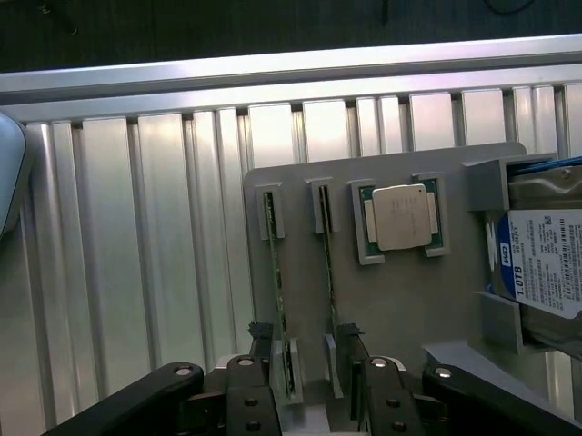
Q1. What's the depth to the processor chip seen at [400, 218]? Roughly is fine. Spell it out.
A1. twenty-four centimetres

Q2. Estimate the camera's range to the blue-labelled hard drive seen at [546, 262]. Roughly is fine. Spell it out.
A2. twenty centimetres

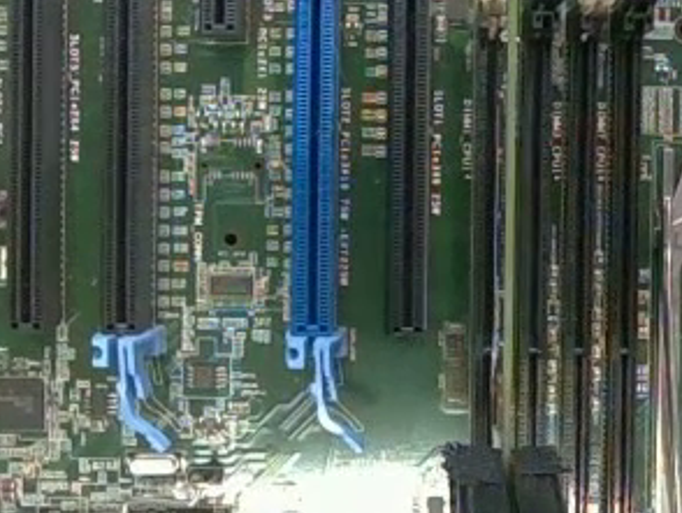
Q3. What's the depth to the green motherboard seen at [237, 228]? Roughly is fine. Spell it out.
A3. twenty-one centimetres

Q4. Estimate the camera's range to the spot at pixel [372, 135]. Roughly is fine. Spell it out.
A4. twenty-one centimetres

